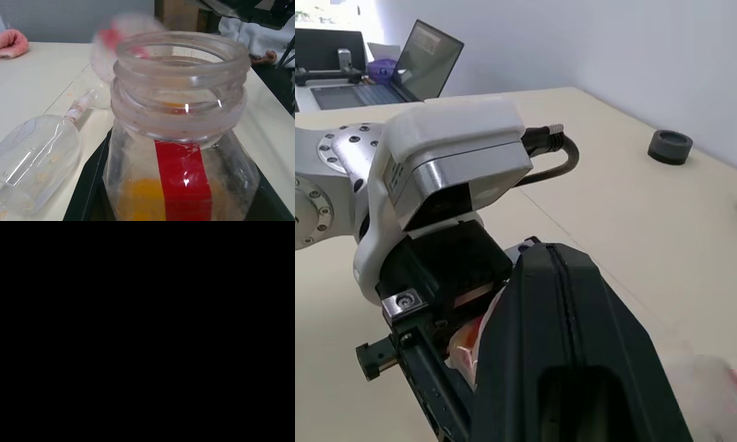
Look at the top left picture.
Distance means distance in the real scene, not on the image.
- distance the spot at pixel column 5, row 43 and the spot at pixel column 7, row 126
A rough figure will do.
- The 3D distance between the spot at pixel column 5, row 43 and the spot at pixel column 7, row 126 comes to 18 in.
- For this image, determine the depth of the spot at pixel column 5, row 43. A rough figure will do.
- Relative to the camera, the spot at pixel column 5, row 43 sits at a depth of 23 in.
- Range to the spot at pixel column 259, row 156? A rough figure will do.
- The scene depth at the spot at pixel column 259, row 156 is 10 in.
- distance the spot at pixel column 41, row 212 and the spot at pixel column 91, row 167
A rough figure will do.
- The straight-line distance between the spot at pixel column 41, row 212 and the spot at pixel column 91, row 167 is 7 in.
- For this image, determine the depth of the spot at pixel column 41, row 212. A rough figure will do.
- The scene depth at the spot at pixel column 41, row 212 is 7 in.
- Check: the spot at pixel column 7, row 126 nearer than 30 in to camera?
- Yep.
